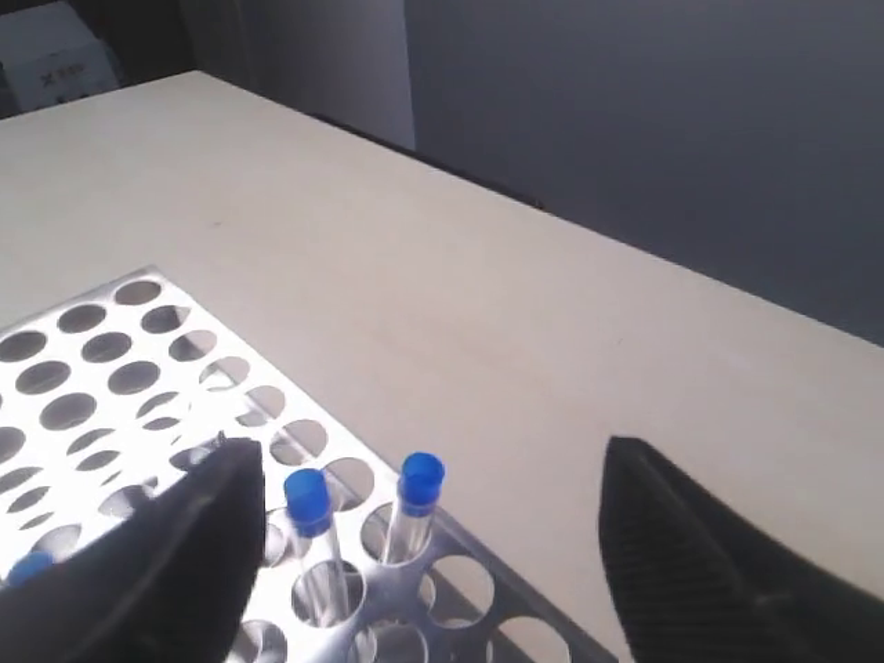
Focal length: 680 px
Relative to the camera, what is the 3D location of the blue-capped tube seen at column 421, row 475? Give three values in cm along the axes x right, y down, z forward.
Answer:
[-0.5, 4.6, 18.3]
